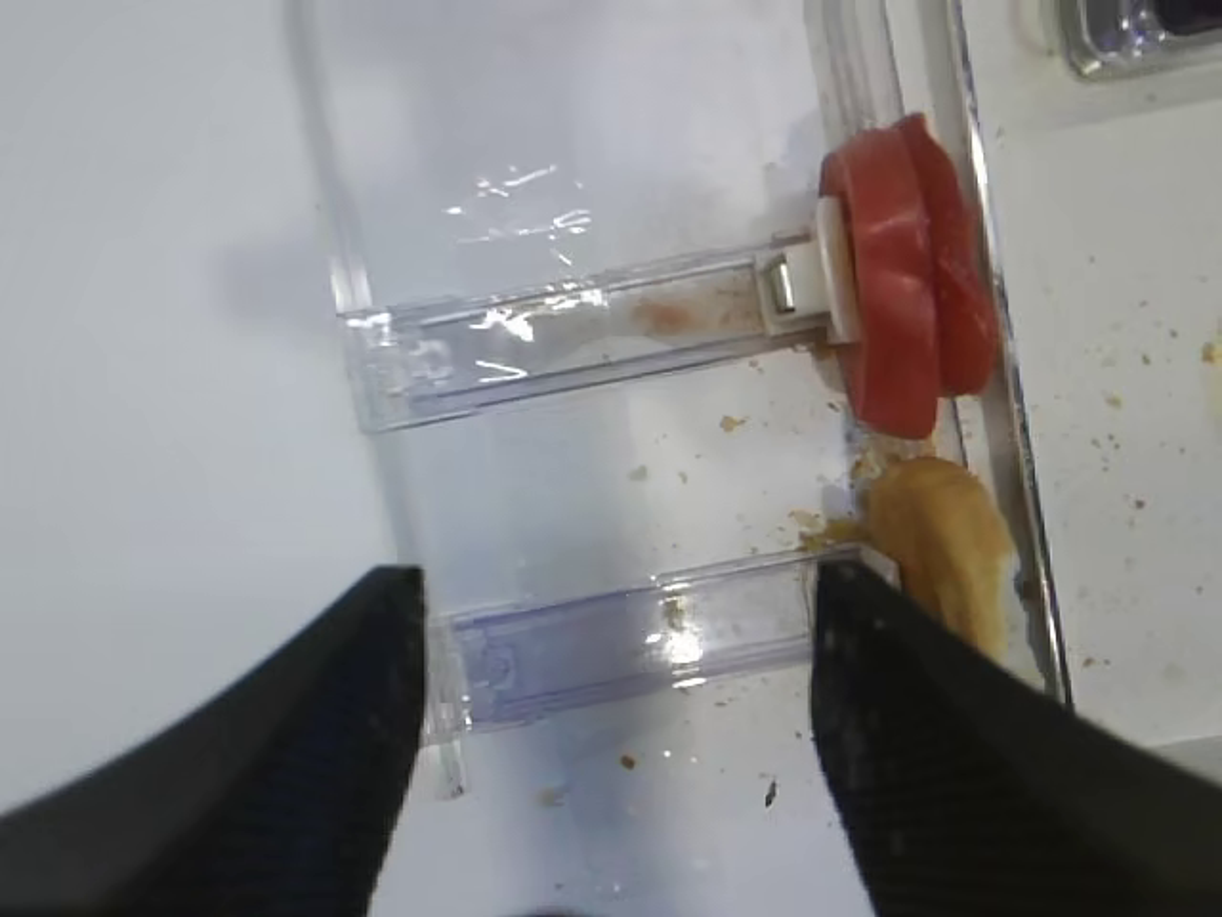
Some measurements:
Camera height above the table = 0.303 m.
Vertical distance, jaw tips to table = 0.184 m.
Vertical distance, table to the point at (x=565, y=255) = 0.000 m.
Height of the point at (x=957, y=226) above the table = 0.063 m.
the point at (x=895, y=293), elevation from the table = 0.066 m.
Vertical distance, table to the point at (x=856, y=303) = 0.058 m.
